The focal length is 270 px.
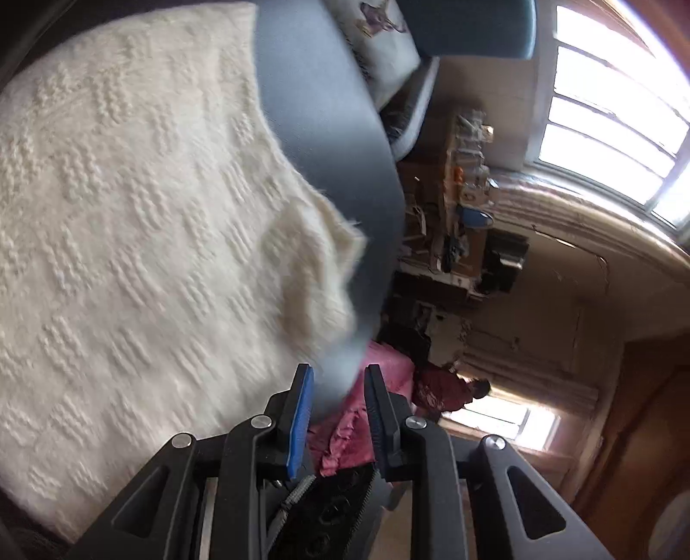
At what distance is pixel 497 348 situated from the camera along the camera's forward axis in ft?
8.376

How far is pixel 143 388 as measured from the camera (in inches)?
5.01

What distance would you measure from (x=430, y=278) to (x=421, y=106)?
206.4cm

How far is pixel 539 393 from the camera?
7.250 ft

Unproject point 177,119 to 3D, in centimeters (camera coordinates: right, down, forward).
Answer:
(-10.2, -11.4, 11.5)

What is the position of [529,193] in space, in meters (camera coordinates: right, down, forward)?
(1.060, -0.593, 1.117)

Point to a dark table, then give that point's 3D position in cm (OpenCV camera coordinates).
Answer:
(319, 142), at (-2.3, -17.7, 26.1)

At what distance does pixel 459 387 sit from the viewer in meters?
2.094

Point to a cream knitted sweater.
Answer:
[129, 241]

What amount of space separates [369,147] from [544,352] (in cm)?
306.4

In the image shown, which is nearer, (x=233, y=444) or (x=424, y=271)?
(x=233, y=444)

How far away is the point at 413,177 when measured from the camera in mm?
1032

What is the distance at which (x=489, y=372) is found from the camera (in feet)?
8.259

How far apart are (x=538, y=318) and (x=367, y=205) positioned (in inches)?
113.18

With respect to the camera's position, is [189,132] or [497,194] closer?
[189,132]

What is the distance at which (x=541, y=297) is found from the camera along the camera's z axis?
2.269 meters

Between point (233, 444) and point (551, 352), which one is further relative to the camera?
point (551, 352)

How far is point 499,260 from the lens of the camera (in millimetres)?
2175

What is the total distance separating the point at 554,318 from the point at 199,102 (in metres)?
3.237
